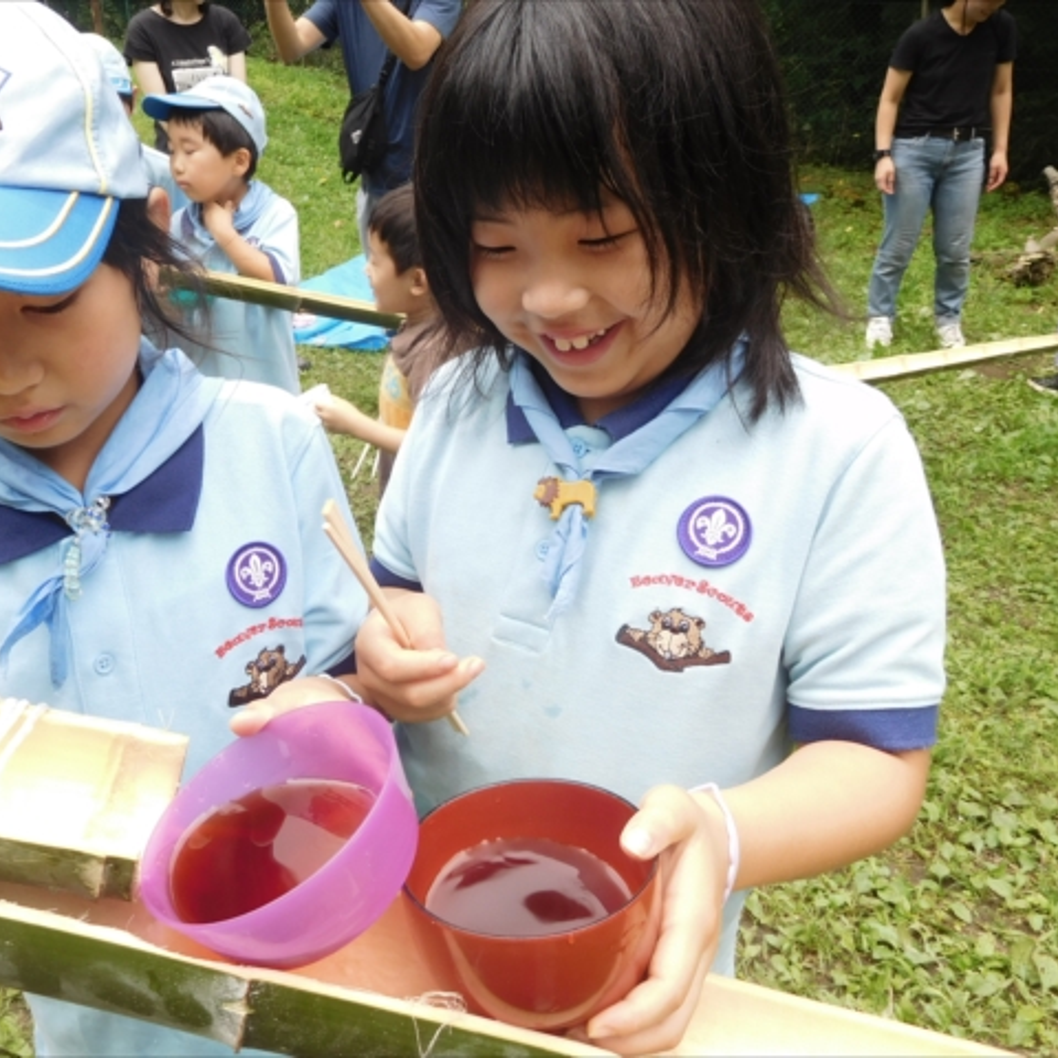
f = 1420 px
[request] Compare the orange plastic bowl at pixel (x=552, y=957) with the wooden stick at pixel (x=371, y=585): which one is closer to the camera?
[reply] orange plastic bowl
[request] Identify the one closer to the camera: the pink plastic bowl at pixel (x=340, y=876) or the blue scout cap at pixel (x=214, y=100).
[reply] pink plastic bowl
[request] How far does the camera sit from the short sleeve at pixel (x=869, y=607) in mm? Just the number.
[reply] 765
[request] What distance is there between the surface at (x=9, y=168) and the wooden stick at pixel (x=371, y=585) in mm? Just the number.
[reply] 312
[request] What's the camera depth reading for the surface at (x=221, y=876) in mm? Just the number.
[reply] 643
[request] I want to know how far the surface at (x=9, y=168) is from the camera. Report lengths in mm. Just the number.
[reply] 778
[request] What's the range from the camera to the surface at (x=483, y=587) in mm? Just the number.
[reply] 868
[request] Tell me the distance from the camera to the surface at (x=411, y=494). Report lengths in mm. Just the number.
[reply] 923
